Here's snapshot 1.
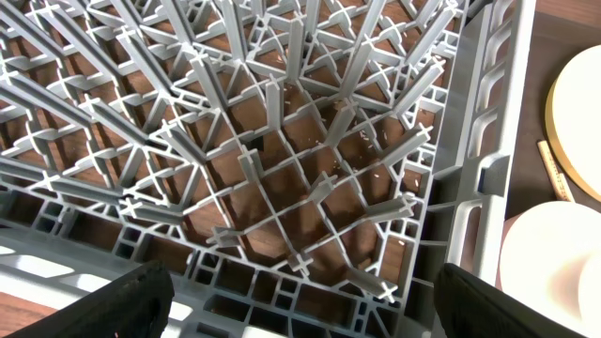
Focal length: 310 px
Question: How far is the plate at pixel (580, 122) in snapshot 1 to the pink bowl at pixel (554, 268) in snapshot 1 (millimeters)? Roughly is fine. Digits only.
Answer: 175

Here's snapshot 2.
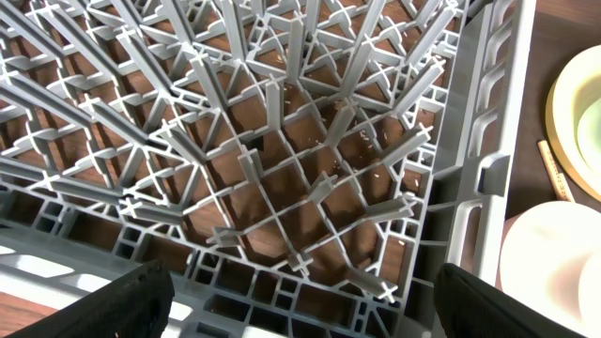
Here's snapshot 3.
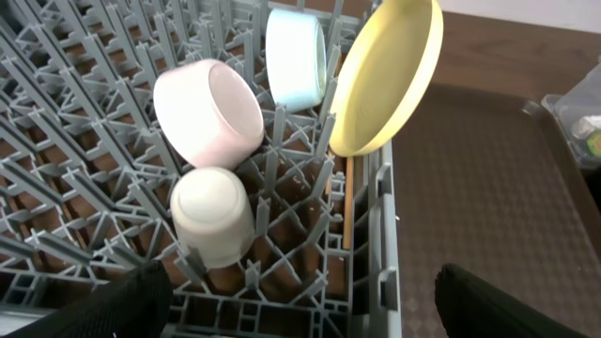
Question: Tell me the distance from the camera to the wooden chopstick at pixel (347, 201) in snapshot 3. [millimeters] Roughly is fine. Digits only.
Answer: 347

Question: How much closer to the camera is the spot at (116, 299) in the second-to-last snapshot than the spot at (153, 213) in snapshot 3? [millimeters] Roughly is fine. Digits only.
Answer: 229

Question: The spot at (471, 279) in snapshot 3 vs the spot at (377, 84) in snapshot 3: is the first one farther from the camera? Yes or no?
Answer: No.

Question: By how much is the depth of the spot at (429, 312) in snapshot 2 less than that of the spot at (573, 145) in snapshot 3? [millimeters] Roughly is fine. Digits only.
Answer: 230

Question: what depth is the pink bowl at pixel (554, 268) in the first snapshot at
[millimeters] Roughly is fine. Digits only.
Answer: 208

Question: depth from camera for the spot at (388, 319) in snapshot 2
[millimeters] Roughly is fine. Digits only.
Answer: 256

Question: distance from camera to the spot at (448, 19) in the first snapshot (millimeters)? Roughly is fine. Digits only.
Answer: 234

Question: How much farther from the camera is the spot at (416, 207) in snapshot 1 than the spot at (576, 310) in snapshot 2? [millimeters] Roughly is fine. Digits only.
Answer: 87

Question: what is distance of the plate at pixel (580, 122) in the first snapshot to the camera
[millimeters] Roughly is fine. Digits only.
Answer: 296

